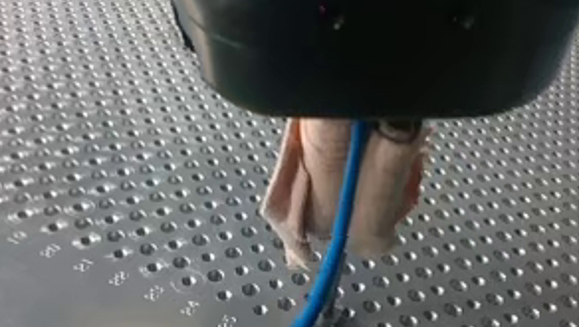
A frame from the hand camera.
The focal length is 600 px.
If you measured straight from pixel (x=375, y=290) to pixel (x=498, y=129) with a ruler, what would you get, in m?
Straight line: 0.234 metres.
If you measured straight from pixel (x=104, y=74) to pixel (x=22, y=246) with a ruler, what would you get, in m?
Straight line: 0.197 metres.
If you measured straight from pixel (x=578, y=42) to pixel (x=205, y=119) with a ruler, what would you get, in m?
Straight line: 0.495 metres.
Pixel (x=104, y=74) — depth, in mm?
Roughly 474 millimetres from the viewpoint.
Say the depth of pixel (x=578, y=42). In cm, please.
It's about 70.5 centimetres away.
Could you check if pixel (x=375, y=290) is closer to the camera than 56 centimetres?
yes
